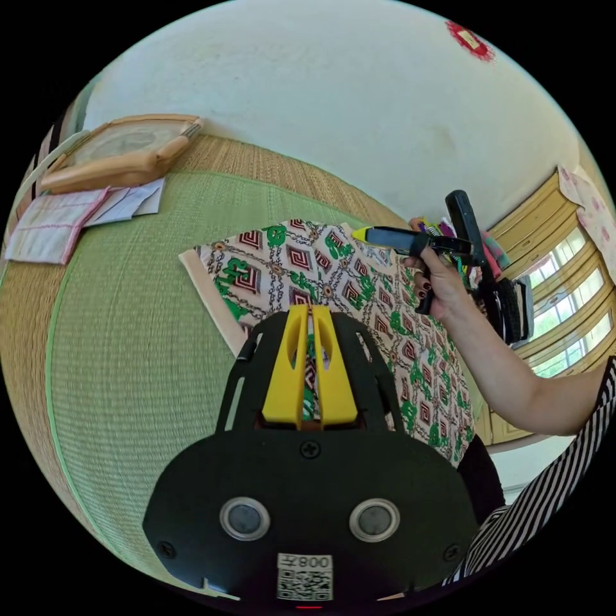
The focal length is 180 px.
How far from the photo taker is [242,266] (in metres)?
0.300

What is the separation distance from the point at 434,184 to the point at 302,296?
1.235m

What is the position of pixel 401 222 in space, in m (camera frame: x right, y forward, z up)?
(0.585, 1.011, 0.592)

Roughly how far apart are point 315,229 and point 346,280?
0.167 meters

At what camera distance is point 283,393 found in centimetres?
7.0

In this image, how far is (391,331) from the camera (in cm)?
45.7

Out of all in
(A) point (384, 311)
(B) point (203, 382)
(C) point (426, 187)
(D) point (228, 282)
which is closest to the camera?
(B) point (203, 382)

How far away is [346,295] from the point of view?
41.4 cm

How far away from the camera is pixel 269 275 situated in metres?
0.324

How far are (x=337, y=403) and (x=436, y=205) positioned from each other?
1.534 meters

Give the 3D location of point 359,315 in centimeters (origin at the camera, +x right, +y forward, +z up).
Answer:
(11.1, 41.2, -0.4)

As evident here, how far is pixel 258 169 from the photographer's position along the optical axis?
1.566 ft

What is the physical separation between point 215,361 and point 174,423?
10.3 centimetres

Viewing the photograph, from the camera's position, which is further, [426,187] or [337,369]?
[426,187]

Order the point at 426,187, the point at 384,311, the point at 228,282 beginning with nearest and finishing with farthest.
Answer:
the point at 228,282 < the point at 384,311 < the point at 426,187

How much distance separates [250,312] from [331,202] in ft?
1.820

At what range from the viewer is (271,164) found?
528 millimetres

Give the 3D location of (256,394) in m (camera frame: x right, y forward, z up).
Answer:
(-0.023, 0.068, -0.033)

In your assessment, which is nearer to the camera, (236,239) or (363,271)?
(236,239)

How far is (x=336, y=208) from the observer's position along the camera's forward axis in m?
0.599

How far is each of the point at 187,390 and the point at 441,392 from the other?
672 millimetres

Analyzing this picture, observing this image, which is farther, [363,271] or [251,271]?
[363,271]

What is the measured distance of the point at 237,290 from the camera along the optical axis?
0.277 metres
